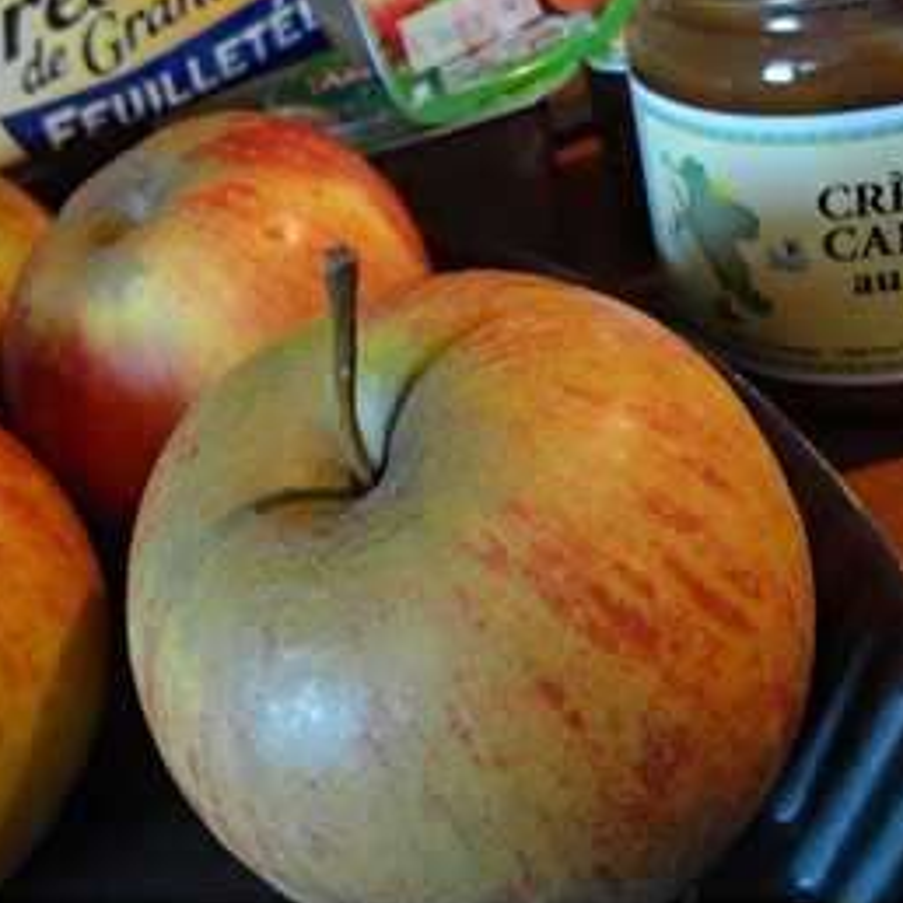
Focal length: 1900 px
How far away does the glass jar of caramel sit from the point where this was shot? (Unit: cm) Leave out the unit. 26.8
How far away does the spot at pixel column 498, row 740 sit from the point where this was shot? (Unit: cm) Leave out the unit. 21.3
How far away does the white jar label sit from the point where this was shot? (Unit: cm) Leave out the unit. 27.9
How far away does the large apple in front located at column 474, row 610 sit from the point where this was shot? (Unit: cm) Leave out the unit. 21.3
